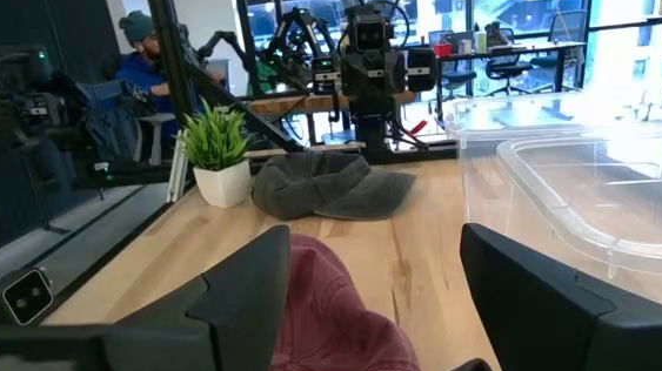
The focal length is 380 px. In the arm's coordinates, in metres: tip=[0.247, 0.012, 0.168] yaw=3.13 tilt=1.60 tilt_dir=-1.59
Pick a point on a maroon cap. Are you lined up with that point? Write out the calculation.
Maroon cap: pixel (331, 311)
Spot straight below the gripper: below the image
Error right in the image ≈ -0.043 m
Error up in the image ≈ 0.165 m
Image right, in the arm's axes = (cos(yaw), sin(yaw)) = (cos(3.13), sin(3.13)) = (-1.000, 0.012)
Image up, in the arm's axes = (-sin(yaw), cos(yaw)) = (-0.012, -1.000)
Move = error right * image right + error up * image up = -0.043 * (-1.000, 0.012) + 0.165 * (-0.012, -1.000) = (0.041, -0.166) m
Target = tip + move = (0.247, 0.012) + (0.041, -0.166) = (0.288, -0.154) m
Length of the move = sqrt(0.041^2 + (-0.166)^2) = 0.171 m
Lined up (within 0.02 m)? 0.171 >= 0.02, so no
